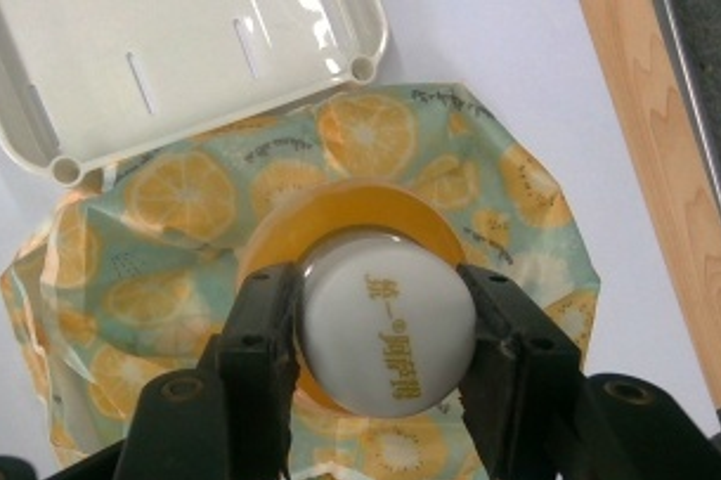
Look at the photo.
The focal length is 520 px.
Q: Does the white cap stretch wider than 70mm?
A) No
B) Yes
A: A
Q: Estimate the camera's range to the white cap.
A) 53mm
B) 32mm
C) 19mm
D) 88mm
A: D
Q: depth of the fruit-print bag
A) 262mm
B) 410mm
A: A
